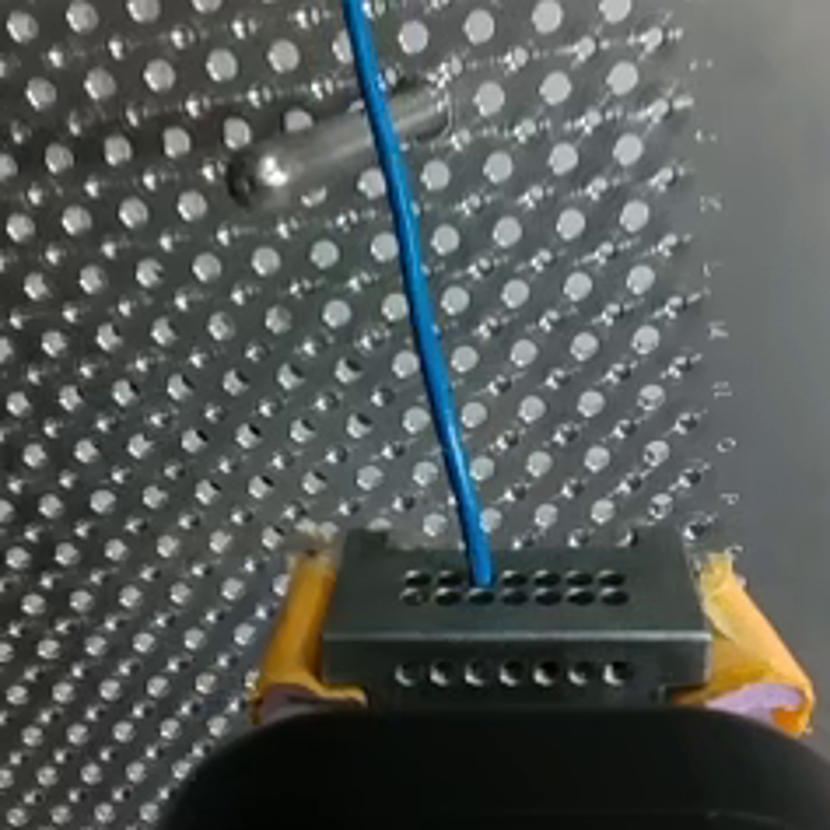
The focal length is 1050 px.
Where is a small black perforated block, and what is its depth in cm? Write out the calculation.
Pixel: (586, 635)
Endpoints: (326, 620), (701, 616)
Apparent span = sqrt((701 - 326)^2 + (620 - 616)^2) = 375 px
Real span: about 4.0 cm
Distance = focal length * real span / apparent span = 1050 * 4.0 / 375 = 11.2 cm
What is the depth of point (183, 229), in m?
0.343
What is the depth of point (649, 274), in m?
0.331
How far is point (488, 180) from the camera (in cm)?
32.6
